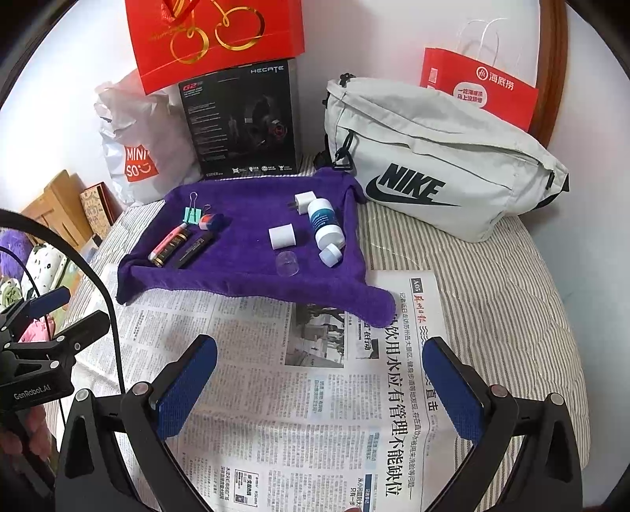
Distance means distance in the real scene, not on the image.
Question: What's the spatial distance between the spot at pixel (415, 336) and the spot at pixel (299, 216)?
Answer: 24.0 centimetres

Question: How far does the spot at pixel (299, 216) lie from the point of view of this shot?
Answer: 36.5 centimetres

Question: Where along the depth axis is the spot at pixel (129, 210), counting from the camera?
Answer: 43.9 centimetres

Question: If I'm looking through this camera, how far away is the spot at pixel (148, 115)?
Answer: 28.4 centimetres

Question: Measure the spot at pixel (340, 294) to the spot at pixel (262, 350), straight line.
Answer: 10.3 centimetres

